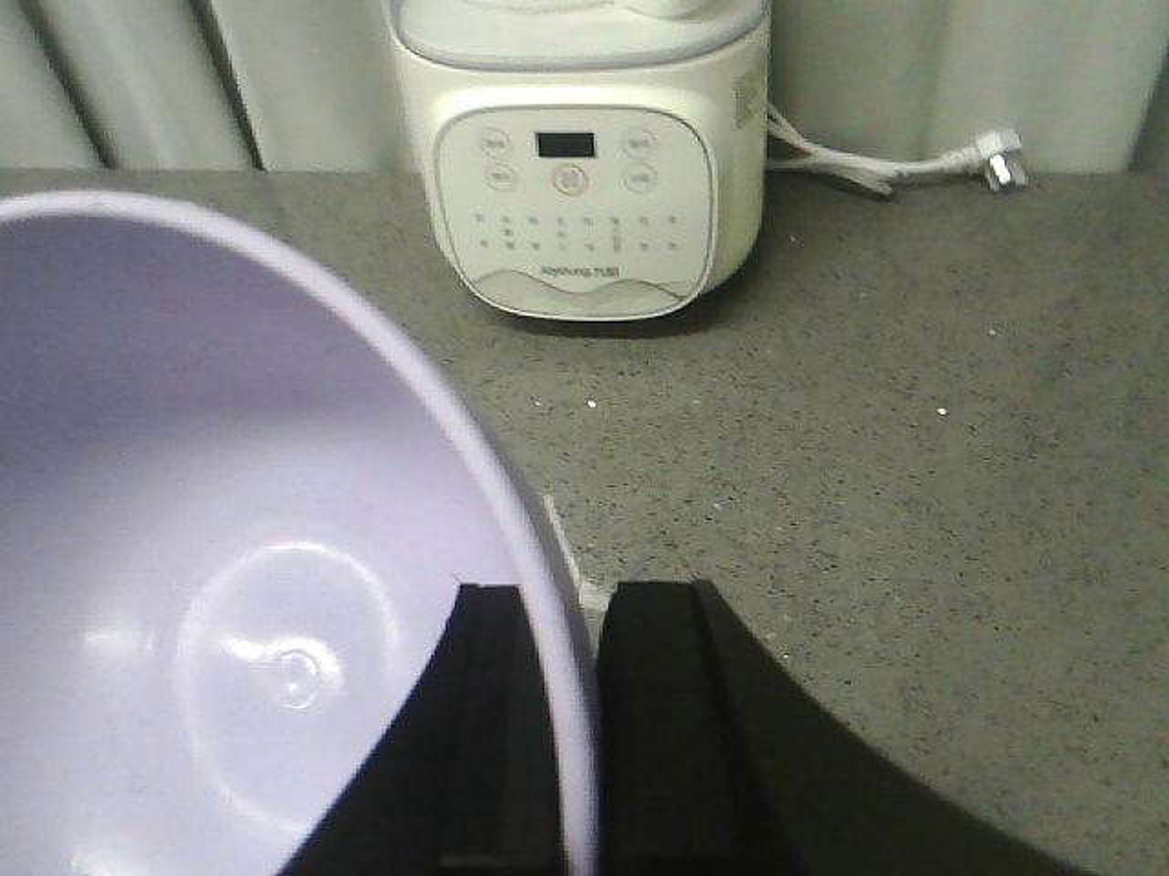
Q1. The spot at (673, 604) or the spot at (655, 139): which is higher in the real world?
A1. It's the spot at (673, 604).

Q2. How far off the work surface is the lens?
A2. The camera is at 0.364 metres.

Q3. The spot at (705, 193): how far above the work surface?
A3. Its height is 0.102 metres.

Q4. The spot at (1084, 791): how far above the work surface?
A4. Its height is 0.000 metres.

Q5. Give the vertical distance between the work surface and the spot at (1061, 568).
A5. It's 0.000 metres up.

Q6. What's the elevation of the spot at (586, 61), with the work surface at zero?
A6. Its height is 0.168 metres.

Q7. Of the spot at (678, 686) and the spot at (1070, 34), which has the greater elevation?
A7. The spot at (678, 686) is higher.

